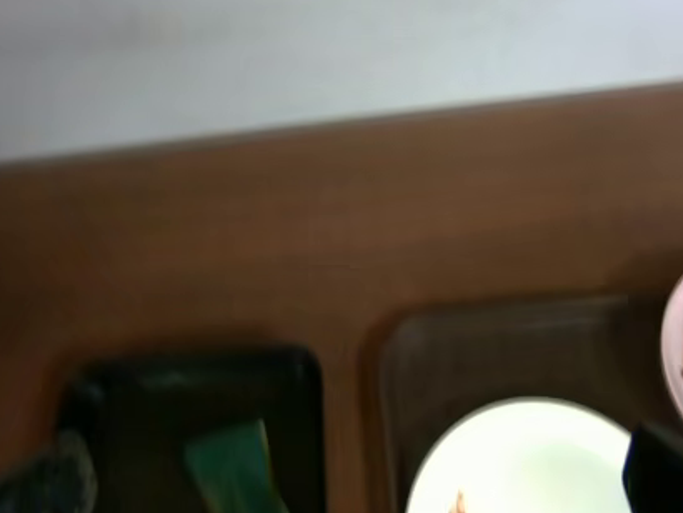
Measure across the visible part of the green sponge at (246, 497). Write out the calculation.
Physical span: about 4.9 cm
Edge pixels: (208, 510), (275, 489)
Span in the image = sqrt((275 - 208)^2 + (510 - 489)^2) = 70 px
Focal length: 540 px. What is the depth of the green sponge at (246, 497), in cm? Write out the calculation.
Distance from the camera = focal length * physical span / span in the image = 540 * 4.9 / 70 = 37.8 cm
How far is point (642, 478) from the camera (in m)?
0.09
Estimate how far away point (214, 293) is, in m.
0.47
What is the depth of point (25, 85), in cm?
47.9
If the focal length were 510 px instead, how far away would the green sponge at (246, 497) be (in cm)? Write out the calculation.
Distance from the camera = focal length * physical span / span in the image = 510 * 4.9 / 70 = 35.7 cm
